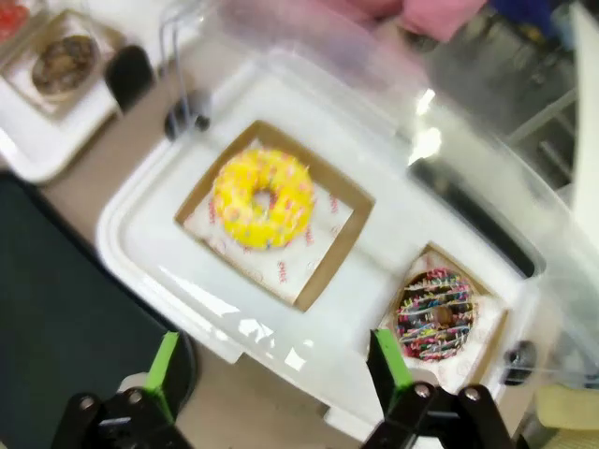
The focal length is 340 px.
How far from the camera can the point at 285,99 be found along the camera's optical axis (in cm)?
33.9

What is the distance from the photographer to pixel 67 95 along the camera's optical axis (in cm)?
32.6

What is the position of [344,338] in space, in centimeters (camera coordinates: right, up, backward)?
(4.4, -9.0, -28.6)

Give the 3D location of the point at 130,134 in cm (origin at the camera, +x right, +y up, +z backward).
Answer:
(-17.5, 10.8, -32.5)

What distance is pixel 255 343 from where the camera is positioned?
28.2 cm

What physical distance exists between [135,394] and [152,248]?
0.738 ft

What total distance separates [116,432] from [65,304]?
0.260m

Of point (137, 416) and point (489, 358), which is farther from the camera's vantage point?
point (489, 358)

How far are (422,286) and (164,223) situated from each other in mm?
244

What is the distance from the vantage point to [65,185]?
313mm

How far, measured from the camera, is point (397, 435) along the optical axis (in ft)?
0.252

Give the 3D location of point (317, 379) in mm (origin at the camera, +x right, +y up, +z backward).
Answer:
(20, -126, -280)

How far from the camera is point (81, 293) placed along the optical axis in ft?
0.922

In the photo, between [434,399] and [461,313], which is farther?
[461,313]

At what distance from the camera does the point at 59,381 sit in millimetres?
255

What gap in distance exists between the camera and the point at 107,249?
27.5 cm

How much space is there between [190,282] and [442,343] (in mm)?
231

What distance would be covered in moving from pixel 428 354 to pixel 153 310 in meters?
0.245

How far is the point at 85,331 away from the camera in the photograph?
272 millimetres

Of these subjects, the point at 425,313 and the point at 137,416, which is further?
the point at 425,313

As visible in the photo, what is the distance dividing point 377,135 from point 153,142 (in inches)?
8.99
